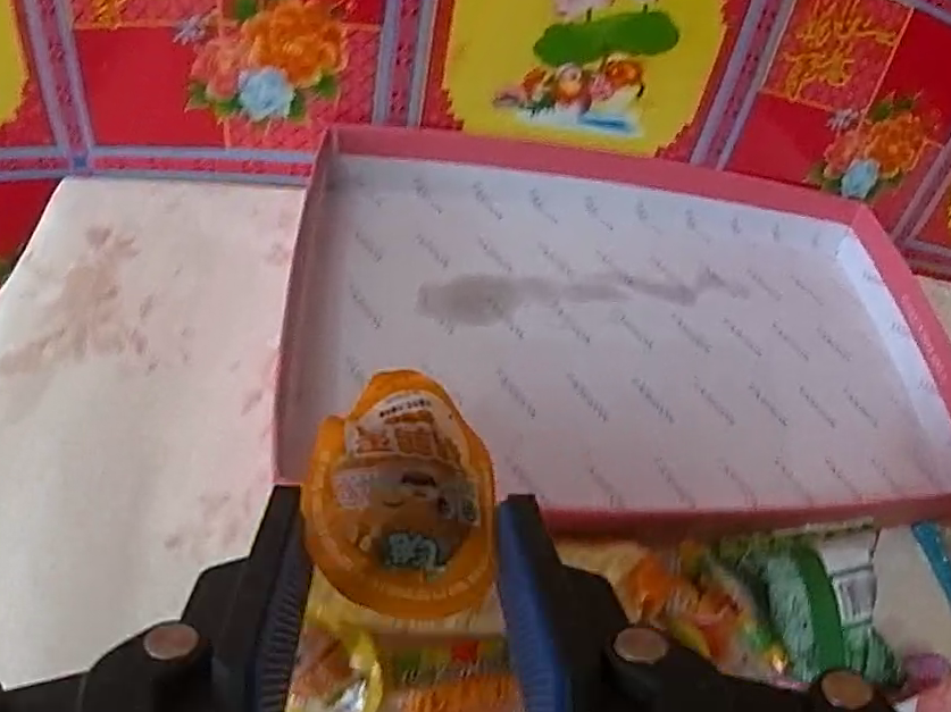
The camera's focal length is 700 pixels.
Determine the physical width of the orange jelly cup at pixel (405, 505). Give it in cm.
Approx. 3.3cm.

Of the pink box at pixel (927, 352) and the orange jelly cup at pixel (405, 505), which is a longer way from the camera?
The pink box.

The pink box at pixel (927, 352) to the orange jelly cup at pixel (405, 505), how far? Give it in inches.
Approx. 11.0in.

